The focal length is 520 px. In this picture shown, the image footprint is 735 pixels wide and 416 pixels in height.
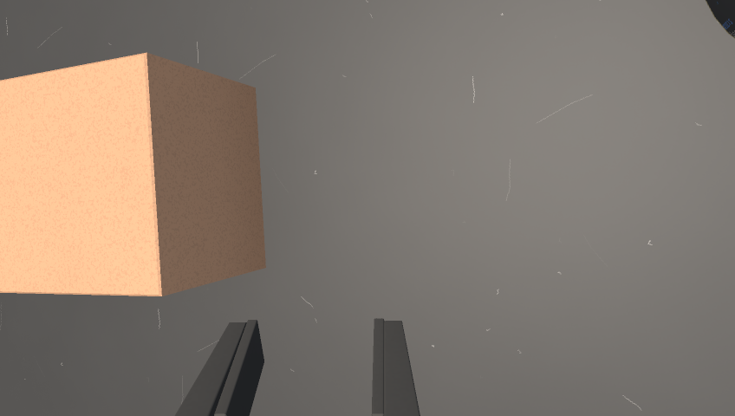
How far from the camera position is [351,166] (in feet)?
0.82

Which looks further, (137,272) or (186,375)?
(186,375)

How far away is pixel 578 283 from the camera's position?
0.22 meters

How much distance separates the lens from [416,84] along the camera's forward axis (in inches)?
9.33

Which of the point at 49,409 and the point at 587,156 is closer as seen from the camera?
the point at 587,156

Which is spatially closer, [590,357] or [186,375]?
[590,357]

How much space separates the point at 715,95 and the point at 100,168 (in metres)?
0.24

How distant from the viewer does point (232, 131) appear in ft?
0.81

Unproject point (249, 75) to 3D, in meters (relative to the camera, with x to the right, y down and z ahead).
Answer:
(-0.062, -0.069, 0.268)

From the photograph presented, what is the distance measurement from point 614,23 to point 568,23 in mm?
17

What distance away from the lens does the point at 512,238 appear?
22.5cm

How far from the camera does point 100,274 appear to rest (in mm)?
208

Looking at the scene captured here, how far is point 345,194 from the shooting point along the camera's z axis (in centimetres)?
25.2

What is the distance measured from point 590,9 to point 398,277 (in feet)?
0.46

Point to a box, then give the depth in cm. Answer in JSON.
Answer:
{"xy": [127, 179], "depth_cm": 20.1}

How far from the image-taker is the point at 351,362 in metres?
0.25

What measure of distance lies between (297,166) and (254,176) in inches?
0.89

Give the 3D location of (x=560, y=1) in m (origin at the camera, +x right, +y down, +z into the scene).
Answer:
(0.080, -0.086, 0.214)
